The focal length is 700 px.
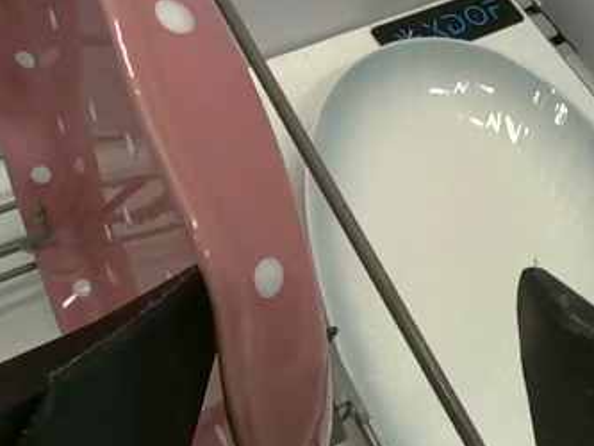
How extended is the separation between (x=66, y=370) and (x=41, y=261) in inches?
7.83

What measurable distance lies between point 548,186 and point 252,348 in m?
0.313

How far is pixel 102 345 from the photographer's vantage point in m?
0.102

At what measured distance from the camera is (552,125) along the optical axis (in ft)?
1.278

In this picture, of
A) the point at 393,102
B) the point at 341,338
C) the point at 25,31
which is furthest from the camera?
the point at 393,102

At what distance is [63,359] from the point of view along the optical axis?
0.321 ft

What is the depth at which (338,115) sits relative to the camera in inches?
14.35

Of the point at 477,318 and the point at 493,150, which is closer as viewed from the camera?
the point at 477,318

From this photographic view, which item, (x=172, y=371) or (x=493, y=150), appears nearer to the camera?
(x=172, y=371)

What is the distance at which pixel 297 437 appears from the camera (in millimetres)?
128

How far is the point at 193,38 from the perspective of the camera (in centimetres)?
12.3

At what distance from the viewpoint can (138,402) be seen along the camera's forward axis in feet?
0.359

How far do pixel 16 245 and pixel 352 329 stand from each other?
5.91 inches

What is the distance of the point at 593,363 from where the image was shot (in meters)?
0.092

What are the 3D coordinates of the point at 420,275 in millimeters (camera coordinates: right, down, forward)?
(63, 27, 354)

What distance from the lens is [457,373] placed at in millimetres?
335

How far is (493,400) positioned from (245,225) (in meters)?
0.252

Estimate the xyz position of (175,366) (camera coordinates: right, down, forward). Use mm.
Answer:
(-21, 25, 125)

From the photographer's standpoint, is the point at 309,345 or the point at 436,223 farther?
the point at 436,223

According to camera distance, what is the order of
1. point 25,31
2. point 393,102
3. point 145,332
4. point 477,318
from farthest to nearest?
point 393,102, point 477,318, point 25,31, point 145,332

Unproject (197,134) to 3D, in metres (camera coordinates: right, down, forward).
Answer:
(-0.016, -0.014, 0.117)

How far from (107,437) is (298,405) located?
0.124 ft

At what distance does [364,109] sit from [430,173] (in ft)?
0.165
